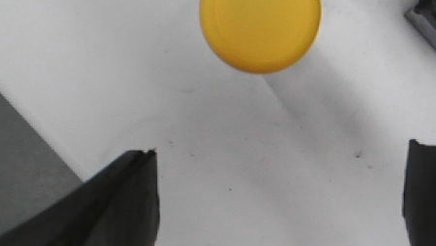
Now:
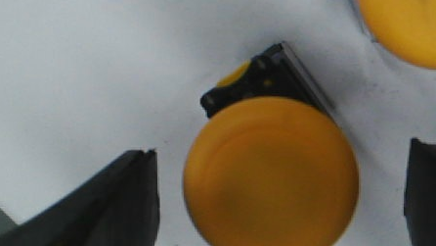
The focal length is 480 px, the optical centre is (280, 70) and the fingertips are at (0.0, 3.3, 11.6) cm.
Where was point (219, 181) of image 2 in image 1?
[226, 5]
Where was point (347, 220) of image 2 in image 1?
[313, 36]
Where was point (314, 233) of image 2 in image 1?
[290, 41]
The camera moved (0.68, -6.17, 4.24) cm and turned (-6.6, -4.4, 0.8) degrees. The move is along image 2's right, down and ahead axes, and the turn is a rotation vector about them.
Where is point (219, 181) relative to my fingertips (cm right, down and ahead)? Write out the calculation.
In image 1: (226, 5)
Lens distortion: small
Corrected for the turn = (226, 5) rotated by (6.6, 4.4, -0.8) degrees = (261, -51)
Parallax in y = -51 - 181 = -232 px
Pixels from centre = -51 - 70 = -121 px
Depth = (focal length × move down - pixels from centre × move ahead) / parallax = (480 × (-6.17) - (-121) × 4.24) / (-232) = (-2961.6 - (-513.04)) / (-232) = -2448.56 / (-232) = 10.6 cm
Right of the camera = (x - centre x) × depth / focal length = (219 - 280) × 10.6 / 480 = -1.3 cm
Down from the camera = (y - centre y) × depth / focal length = (181 - 70) × 10.6 / 480 = 2.5 cm
Offset = (right, down, depth) - fingertips = (-1.3, 2.5, 10.6) - (0.0, 3.3, 11.6) = (-1.3, -0.8, -1.0) cm
Between the fingers? maybe
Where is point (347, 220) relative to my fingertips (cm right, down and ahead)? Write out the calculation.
In image 1: (313, 36)
Lens distortion: small
Corrected for the turn = (313, 36) rotated by (6.6, 4.4, -0.8) degrees = (350, -22)
Parallax in y = -22 - 220 = -242 px
Pixels from centre = -22 - 70 = -92 px
Depth = (focal length × move down - pixels from centre × move ahead) / parallax = (480 × (-6.17) - (-92) × 4.24) / (-242) = (-2961.6 - (-390.08)) / (-242) = -2571.52 / (-242) = 10.6 cm
Right of the camera = (x - centre x) × depth / focal length = (347 - 280) × 10.6 / 480 = 1.5 cm
Down from the camera = (y - centre y) × depth / focal length = (220 - 70) × 10.6 / 480 = 3.3 cm
Offset = (right, down, depth) - fingertips = (1.5, 3.3, 10.6) - (0.0, 3.3, 11.6) = (1.5, 0.0, -1.0) cm
Between the fingers? yes
